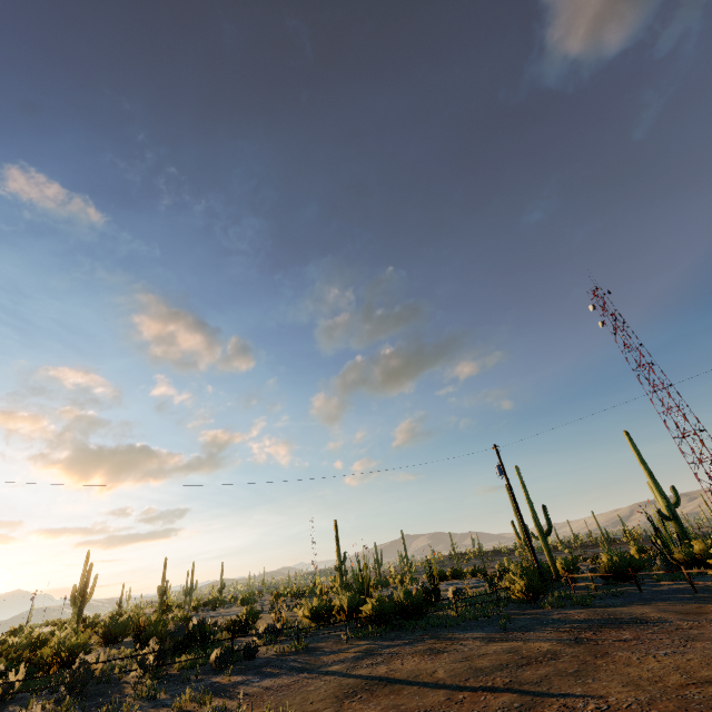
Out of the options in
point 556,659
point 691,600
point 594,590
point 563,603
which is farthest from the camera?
point 594,590

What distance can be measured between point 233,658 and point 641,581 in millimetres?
23274

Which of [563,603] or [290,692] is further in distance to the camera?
[563,603]

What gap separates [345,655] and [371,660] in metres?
1.65

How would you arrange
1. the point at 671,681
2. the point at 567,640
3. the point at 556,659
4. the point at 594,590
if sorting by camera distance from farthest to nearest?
the point at 594,590 > the point at 567,640 > the point at 556,659 > the point at 671,681

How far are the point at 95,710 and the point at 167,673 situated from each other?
3.69 m

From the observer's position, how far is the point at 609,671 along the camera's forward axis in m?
7.36

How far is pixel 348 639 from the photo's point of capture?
15039mm

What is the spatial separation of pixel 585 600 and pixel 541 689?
14.1 m

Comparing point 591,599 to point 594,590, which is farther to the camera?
point 594,590

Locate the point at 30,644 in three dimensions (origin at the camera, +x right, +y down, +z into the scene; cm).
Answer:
(-2209, 1960, 2417)

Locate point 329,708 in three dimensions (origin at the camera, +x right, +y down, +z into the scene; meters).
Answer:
(-0.57, 7.66, 7.75)

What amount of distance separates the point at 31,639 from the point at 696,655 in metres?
36.4

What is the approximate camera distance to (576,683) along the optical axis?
6.93 meters

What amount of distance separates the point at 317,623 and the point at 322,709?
48.3ft

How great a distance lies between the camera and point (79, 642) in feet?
55.3

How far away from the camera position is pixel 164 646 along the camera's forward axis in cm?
1399

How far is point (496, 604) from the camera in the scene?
62.7 feet

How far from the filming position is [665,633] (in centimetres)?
948

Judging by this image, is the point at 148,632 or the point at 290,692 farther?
the point at 148,632

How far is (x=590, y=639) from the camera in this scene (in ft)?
33.1

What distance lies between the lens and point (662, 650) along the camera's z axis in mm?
8008

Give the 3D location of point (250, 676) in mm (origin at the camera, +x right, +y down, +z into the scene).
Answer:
(-3373, 10298, 11422)
